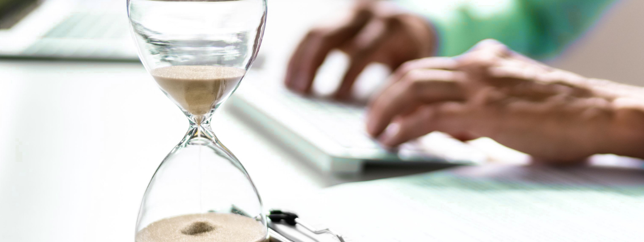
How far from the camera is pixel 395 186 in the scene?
0.72m

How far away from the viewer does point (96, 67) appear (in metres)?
1.21

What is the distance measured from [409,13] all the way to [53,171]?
0.62 metres

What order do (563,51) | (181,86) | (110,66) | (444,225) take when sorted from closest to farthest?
1. (181,86)
2. (444,225)
3. (110,66)
4. (563,51)

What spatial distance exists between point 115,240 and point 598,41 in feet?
9.06

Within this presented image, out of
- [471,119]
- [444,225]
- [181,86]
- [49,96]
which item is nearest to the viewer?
[181,86]

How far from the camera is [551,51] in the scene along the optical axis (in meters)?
1.43

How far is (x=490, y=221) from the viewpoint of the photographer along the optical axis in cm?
63

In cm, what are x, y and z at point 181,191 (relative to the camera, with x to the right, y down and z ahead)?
(-10, 5, 56)

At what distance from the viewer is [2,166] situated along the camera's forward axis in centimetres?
77

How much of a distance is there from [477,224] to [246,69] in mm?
220

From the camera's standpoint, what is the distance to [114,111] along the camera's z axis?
0.98 m

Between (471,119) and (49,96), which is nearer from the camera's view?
(471,119)

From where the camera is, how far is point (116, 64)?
1234 millimetres

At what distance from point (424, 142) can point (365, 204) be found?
0.74ft

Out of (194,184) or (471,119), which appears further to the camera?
(471,119)

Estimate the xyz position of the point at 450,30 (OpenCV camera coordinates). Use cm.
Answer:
(20, -14, 126)

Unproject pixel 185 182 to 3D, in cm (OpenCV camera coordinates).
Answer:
(-9, 4, 56)

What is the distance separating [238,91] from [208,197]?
454 mm

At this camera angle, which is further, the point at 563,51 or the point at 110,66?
the point at 563,51

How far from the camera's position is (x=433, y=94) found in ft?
2.79

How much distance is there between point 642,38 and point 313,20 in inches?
73.4

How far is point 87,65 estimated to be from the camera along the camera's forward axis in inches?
48.0
